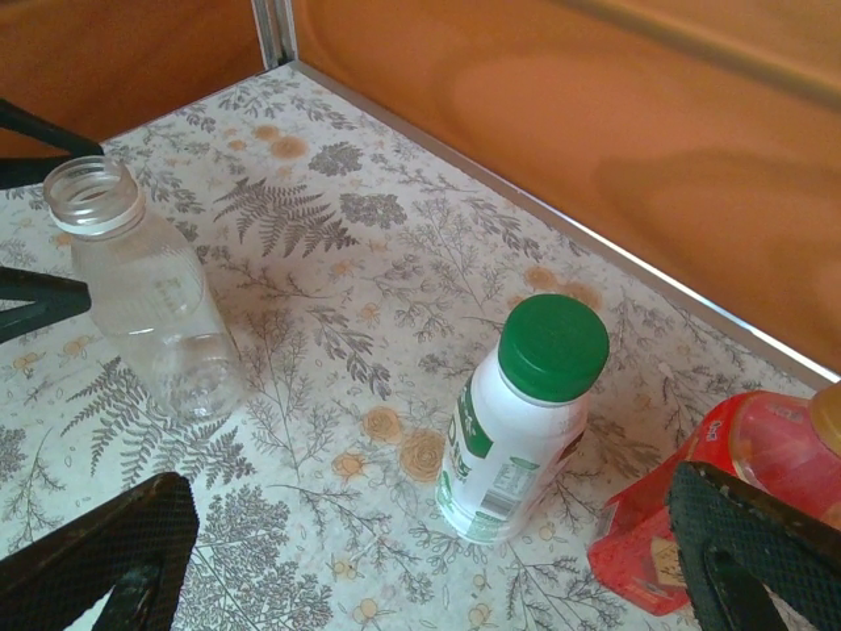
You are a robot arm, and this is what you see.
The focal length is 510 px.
> Relative to where the hand is now, is the green cap left or right?
right
> Need to know: does aligning with the white bottle @ <521, 408> require a leftward move of the jaws? Return a boolean.
false
> What side-to-side motion aligns the claw with the red bottle @ <778, 441> (cm)? No need to be exact.
right by 13 centimetres
